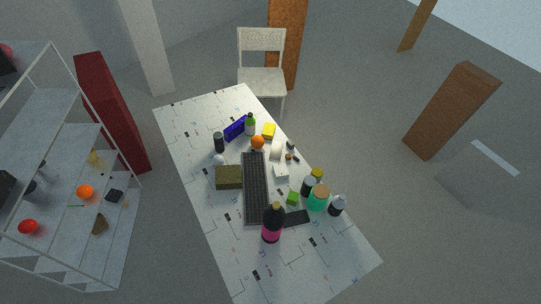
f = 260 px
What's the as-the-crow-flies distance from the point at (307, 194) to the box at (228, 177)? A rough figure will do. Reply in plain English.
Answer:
A string stretched from the point at (307, 194) to the box at (228, 177) would measure 41 cm.
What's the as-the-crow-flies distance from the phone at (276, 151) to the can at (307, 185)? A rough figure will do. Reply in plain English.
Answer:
A string stretched from the phone at (276, 151) to the can at (307, 185) would measure 34 cm.
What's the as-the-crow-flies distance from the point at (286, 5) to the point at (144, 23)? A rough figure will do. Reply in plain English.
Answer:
A string stretched from the point at (286, 5) to the point at (144, 23) would measure 123 cm.
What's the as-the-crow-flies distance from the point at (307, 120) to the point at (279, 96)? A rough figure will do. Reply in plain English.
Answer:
A string stretched from the point at (307, 120) to the point at (279, 96) would measure 58 cm.
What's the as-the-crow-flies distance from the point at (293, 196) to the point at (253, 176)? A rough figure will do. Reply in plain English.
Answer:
A string stretched from the point at (293, 196) to the point at (253, 176) would measure 24 cm.
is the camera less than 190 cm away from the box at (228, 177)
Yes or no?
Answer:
Yes
